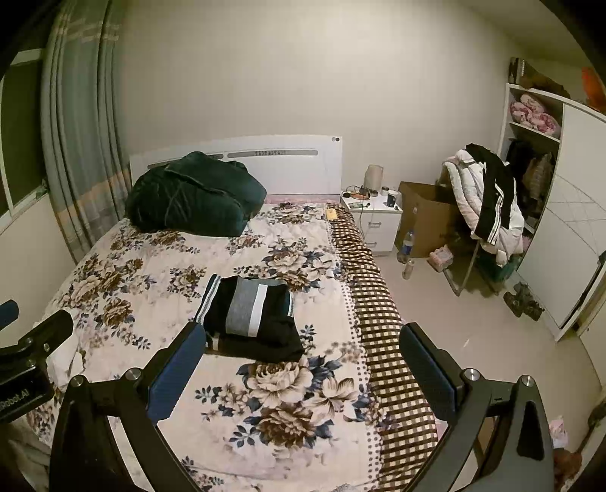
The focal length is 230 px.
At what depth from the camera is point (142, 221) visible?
112.1 cm

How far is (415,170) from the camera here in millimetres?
1727

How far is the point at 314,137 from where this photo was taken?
4.949 feet

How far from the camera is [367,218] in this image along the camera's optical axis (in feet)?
5.225

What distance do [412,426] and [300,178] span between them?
5.240 ft

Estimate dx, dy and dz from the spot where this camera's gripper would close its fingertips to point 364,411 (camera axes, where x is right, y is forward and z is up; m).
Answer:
(0.162, 0.362, -0.366)

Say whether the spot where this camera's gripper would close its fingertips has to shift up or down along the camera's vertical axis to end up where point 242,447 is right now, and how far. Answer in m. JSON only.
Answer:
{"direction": "down", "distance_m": 0.429}

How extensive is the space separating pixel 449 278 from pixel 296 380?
156.5 centimetres

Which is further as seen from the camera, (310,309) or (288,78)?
(288,78)

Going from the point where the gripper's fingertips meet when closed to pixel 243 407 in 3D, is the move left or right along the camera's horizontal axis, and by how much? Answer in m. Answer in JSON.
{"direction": "left", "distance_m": 0.152}

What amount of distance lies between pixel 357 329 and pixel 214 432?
20.78 inches

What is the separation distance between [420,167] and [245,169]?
1430mm

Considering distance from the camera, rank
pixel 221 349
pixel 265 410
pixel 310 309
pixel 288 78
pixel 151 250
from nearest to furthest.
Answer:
pixel 265 410 → pixel 221 349 → pixel 310 309 → pixel 151 250 → pixel 288 78

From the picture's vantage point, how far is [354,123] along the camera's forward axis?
4.885 ft

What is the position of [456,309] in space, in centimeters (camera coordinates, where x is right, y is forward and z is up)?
(110.9, 136.9, -38.2)

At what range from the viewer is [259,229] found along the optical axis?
1237 mm

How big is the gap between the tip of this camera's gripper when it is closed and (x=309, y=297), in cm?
71.2

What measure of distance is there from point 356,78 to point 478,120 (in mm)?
1284

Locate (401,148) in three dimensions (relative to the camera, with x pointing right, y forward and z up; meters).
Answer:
(0.805, 1.610, 0.867)

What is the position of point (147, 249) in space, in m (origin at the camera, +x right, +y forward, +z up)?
(-0.803, 1.033, 0.034)

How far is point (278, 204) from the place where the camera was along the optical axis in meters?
1.513

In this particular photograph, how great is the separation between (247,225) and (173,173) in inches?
21.78

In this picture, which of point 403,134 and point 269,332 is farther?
point 403,134

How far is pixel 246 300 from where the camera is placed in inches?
25.17

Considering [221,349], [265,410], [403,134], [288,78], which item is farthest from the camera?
[403,134]

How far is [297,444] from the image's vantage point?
1.412ft

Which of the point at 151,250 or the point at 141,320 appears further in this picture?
the point at 151,250
